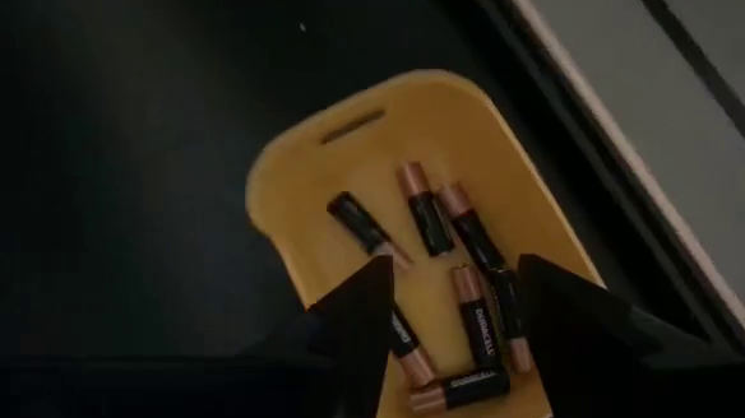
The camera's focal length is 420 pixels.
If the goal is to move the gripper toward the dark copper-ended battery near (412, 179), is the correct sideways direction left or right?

Left

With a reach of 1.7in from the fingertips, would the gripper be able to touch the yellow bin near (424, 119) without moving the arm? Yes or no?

No

